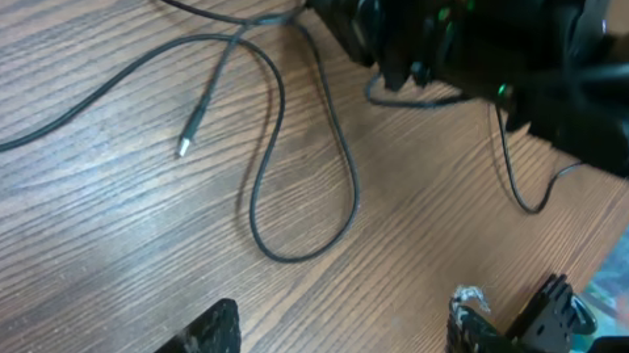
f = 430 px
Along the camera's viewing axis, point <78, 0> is 12.8 inches out.
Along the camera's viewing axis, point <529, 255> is 20.6 inches out.
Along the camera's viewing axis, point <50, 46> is 12.3 inches out.
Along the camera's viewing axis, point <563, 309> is 19.9 inches out.
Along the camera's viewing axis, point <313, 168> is 15.6 inches out.
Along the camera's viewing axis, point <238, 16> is 15.0 inches out.
